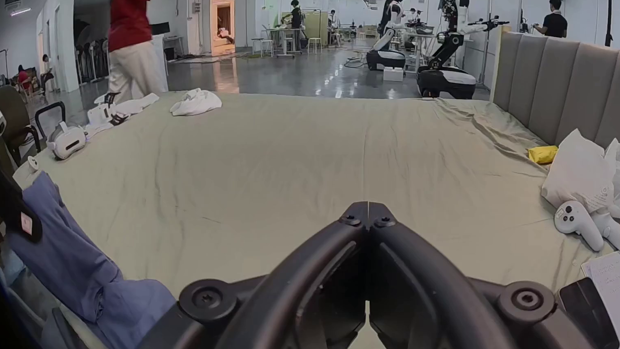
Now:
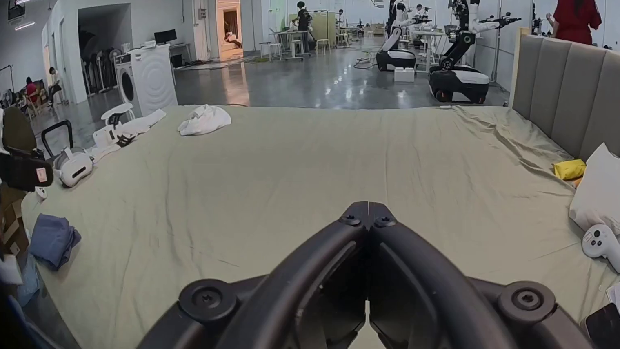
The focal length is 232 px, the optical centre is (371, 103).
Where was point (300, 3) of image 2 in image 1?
[294, 2]
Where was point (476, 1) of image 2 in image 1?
[466, 3]
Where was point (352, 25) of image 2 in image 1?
[344, 26]
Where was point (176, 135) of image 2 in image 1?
[168, 115]
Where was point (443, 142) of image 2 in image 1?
[421, 127]
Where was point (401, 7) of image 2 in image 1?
[396, 9]
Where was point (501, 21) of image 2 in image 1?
[489, 24]
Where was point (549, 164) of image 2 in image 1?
[523, 149]
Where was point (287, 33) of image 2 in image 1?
[279, 30]
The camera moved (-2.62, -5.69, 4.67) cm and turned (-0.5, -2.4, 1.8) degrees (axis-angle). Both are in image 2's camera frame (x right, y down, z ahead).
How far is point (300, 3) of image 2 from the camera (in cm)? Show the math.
Same point in image 1: (294, 2)
Lens distortion: too large to triangulate
Depth ≈ 623.7 cm
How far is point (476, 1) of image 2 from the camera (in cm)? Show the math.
Same point in image 1: (466, 3)
Lens distortion: too large to triangulate
Depth ≈ 211.8 cm
